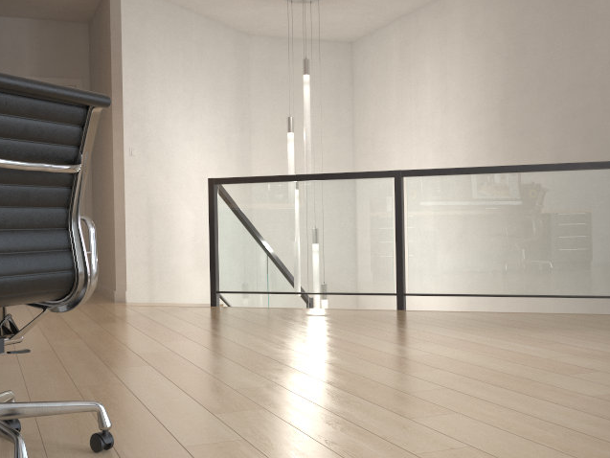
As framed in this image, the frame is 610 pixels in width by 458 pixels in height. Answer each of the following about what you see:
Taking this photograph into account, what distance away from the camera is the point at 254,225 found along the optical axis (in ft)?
21.5

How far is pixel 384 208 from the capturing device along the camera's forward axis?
6.11 m

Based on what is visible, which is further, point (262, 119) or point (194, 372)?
point (262, 119)

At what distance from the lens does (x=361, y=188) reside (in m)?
6.18

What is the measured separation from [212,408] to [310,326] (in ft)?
7.61

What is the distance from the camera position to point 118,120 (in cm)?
727

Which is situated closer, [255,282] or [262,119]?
[255,282]

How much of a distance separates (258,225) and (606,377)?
367 centimetres

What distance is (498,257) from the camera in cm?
577

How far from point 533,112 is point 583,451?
15.1 ft

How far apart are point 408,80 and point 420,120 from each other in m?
0.49

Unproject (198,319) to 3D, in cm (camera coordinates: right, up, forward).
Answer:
(-71, -61, 577)

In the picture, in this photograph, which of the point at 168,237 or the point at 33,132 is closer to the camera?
the point at 33,132

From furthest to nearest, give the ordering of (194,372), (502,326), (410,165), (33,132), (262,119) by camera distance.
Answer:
(262,119) > (410,165) > (502,326) > (194,372) > (33,132)

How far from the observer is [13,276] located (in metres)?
2.21

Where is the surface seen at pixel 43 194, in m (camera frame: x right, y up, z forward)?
(-0.69, 0.09, 2.30)

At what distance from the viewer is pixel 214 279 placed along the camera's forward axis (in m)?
6.67

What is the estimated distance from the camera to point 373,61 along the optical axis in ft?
30.1

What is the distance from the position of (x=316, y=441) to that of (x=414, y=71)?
634 cm

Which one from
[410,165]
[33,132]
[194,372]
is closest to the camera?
[33,132]

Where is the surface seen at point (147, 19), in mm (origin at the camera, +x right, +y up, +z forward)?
(-1382, 1848, 7591)

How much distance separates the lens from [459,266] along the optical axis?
232 inches

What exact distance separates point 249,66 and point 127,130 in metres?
2.38
